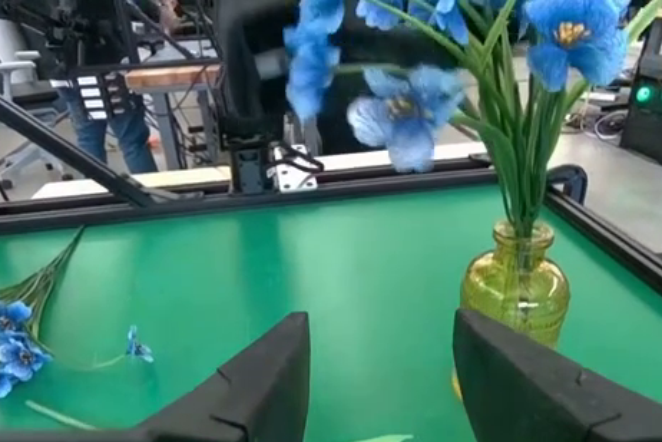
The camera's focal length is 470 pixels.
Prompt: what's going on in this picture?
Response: two dark gripper fingers hover over a green work surface with blue flowers in a yellow glass vase on the right, more blue flowers lying on the left, and a person in jeans in the background.

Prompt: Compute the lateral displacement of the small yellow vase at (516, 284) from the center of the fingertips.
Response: 2.8 inches right.

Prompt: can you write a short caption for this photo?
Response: a robot gripper reaches over a green tabletop toward a yellow glass vase of blue flowers.

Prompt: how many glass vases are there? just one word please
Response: one

